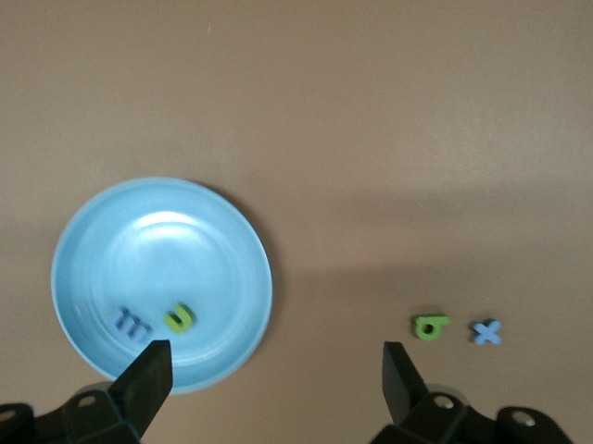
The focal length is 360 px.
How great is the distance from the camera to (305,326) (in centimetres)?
35.9

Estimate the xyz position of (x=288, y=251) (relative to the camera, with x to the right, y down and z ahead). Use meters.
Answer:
(-0.011, 0.025, 0.351)

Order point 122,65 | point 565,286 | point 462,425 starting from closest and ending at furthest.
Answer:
point 462,425 → point 122,65 → point 565,286

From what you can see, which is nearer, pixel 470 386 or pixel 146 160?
pixel 146 160

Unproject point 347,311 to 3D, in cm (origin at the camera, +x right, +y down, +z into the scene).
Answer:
(4.8, 8.5, 35.8)

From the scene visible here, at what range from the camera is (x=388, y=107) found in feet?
1.12

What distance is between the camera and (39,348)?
0.35 m

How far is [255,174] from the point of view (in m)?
0.34

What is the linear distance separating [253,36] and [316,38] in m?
0.06

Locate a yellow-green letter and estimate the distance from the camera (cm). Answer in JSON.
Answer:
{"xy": [180, 318], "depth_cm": 34.7}

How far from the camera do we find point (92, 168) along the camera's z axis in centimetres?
33.9

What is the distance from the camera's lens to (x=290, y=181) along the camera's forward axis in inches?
13.57

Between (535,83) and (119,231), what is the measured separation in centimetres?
42.2

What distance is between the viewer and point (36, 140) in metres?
0.34

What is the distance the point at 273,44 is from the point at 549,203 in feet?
1.02

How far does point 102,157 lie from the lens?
0.34 meters

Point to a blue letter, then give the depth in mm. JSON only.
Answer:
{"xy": [132, 323], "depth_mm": 344}

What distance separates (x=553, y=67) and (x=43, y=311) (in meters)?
0.55
